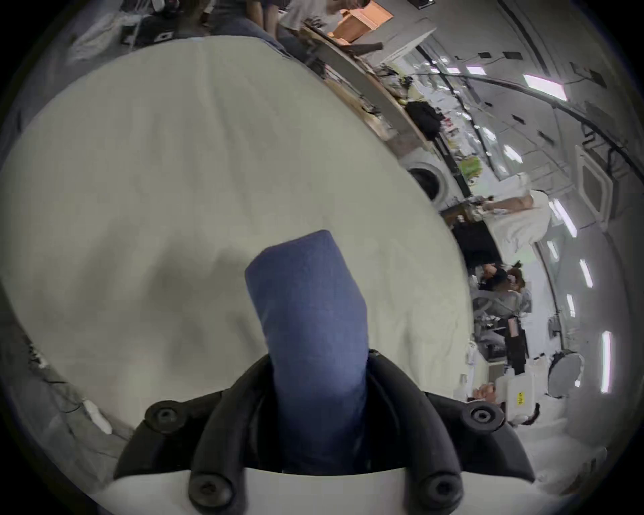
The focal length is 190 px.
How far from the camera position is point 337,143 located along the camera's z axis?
457mm

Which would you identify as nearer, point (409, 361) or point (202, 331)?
point (202, 331)

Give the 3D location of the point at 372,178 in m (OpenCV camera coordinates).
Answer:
(0.147, -0.234, 0.519)

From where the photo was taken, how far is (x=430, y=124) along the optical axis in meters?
0.843

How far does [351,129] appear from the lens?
573 millimetres

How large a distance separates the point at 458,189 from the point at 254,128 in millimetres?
1485

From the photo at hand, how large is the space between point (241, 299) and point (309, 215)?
0.174 m

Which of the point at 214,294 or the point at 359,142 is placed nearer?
the point at 214,294

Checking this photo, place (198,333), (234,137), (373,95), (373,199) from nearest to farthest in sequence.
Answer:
(198,333) → (234,137) → (373,199) → (373,95)

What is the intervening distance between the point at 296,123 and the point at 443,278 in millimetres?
784

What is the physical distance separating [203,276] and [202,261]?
0.054ft

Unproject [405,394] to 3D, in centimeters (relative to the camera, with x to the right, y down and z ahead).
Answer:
(3.1, 5.2, 5.6)

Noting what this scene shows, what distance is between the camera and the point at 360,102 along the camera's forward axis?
3.915 ft

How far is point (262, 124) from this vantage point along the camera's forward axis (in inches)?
11.44

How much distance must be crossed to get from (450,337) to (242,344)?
0.790m

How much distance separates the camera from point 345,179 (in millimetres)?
413

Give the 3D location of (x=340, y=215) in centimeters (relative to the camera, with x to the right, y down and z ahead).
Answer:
(3.4, -8.2, 35.9)

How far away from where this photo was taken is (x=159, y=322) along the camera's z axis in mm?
130

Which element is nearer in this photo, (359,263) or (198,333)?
(198,333)

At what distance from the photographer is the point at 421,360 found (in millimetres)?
423

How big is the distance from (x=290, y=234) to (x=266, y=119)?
25.1 cm

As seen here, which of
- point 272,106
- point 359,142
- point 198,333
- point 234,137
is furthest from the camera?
point 359,142

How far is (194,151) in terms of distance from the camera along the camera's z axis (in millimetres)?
196
